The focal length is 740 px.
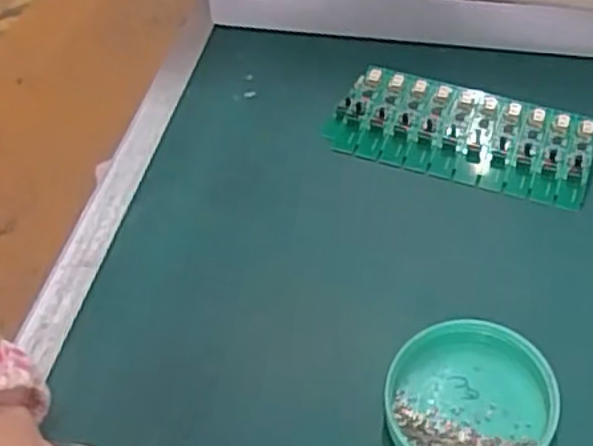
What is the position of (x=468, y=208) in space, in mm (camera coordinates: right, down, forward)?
(89, -7, 378)

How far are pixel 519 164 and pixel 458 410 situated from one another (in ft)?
0.488

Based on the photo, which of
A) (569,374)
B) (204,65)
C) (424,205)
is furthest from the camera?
(204,65)

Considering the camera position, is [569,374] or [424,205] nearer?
[569,374]

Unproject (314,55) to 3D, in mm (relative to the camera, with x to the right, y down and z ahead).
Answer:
(12, -108, 478)

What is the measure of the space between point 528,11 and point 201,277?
25.2 cm

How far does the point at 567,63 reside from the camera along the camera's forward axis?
0.464 meters

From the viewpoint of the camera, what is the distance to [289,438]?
0.291m

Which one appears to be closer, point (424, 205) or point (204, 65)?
point (424, 205)

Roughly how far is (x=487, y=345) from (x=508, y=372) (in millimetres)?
14

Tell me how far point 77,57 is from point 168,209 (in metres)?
1.587

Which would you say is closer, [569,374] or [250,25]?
[569,374]

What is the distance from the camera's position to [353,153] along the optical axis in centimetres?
41.0

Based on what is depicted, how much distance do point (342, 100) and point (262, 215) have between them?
0.090 m

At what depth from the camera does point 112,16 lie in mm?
1891

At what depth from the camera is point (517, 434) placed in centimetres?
28.4

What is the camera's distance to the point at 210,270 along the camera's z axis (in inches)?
14.05

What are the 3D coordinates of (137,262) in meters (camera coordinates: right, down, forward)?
(-0.068, 0.016, 0.361)

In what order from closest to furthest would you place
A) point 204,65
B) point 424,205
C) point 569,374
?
point 569,374 < point 424,205 < point 204,65

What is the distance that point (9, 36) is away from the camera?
1955 millimetres

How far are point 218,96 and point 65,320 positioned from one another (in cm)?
16.7

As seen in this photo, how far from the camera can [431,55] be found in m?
0.479

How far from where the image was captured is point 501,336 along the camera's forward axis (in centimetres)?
30.6
